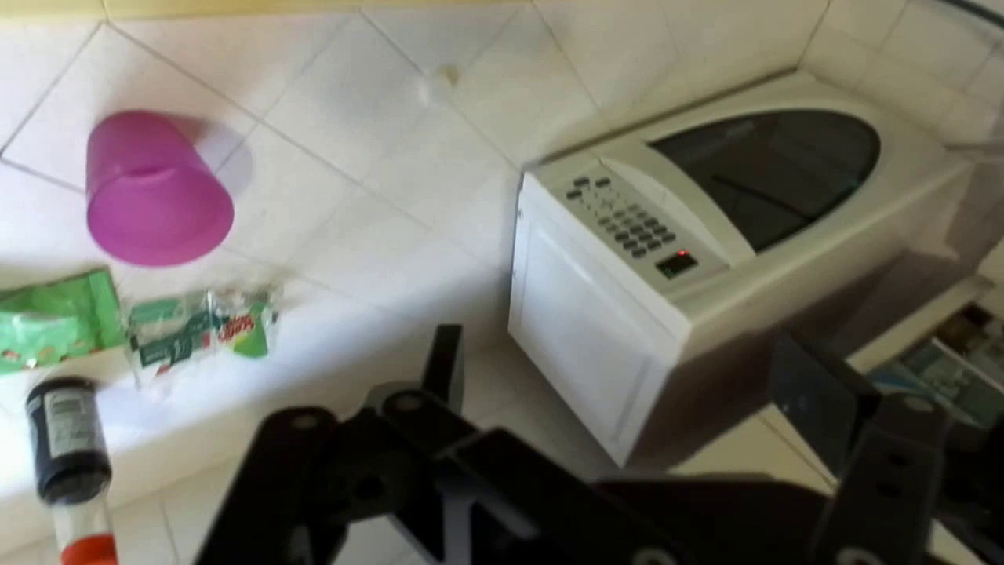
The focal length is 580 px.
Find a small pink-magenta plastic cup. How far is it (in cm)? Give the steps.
Pixel: (158, 198)
Endpoints: (160, 116), (160, 265)
Span in the image = 265 − 116 = 149 px
Actual span ≈ 9.9 cm
Depth = focal length × actual span ÷ span in the image = 580 × 9.9 ÷ 149 = 38.5 cm
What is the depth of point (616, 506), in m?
0.078
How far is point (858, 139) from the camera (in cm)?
67.2
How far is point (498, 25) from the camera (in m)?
0.480
